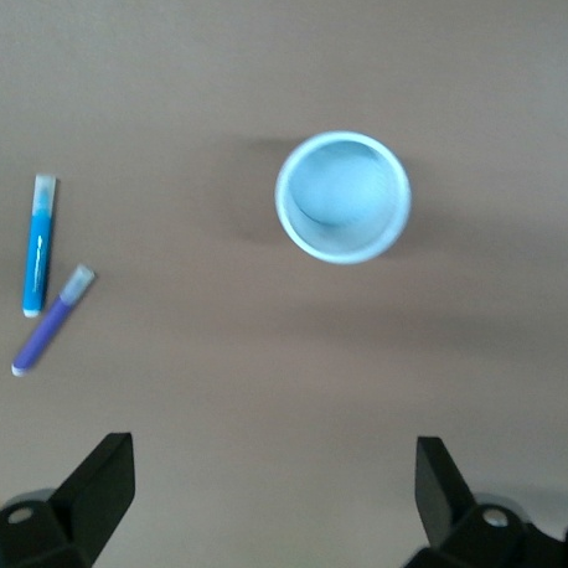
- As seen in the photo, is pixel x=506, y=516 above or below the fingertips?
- Pixel x=506, y=516 appears below the fingertips in the photo.
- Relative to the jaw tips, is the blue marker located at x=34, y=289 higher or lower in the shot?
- The blue marker located at x=34, y=289 is higher in the shot.
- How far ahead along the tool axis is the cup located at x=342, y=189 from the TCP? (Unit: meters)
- 0.271 meters.
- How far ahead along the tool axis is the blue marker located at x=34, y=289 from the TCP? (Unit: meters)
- 0.281 meters.
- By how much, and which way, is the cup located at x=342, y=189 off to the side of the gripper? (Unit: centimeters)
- From here, 4.0 centimeters to the right.
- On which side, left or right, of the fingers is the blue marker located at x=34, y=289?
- I'm going with left.
